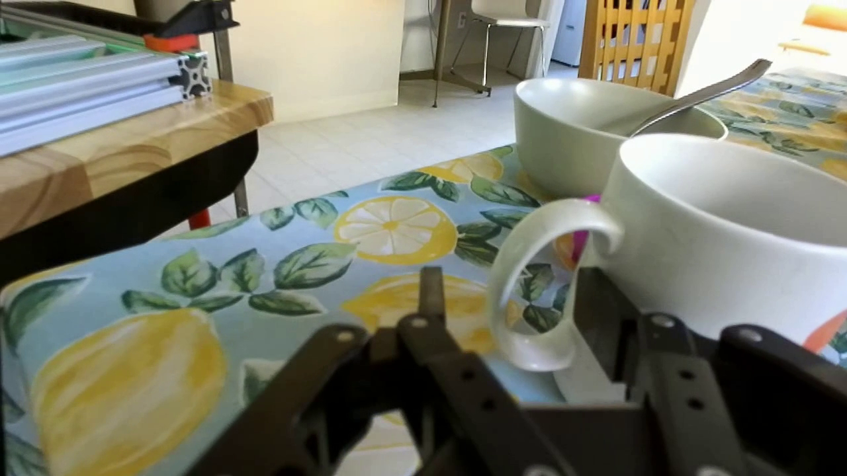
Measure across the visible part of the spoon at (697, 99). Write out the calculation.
Real size: about 12.5 cm
Opposite edges: (633, 130), (772, 63)
Size in pixels = sqrt((772 - 633)^2 + (130 - 63)^2) = 154 px
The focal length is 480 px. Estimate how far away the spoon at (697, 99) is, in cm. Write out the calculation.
Distance = focal length * real size / size in pixels = 480 * 12.5 / 154 = 39.0 cm
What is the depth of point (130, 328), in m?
0.202
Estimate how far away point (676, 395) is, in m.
0.090
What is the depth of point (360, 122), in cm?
264.5
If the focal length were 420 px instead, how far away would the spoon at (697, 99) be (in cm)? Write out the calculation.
Distance = focal length * real size / size in pixels = 420 * 12.5 / 154 = 34.1 cm
